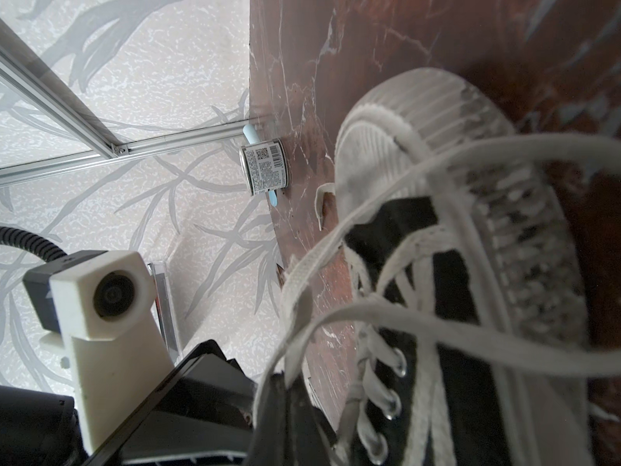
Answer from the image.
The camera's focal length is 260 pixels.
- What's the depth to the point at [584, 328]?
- 7.4 cm.
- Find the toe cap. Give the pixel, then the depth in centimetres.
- [423, 120], 8.1 cm
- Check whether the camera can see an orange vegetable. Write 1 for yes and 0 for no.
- 0
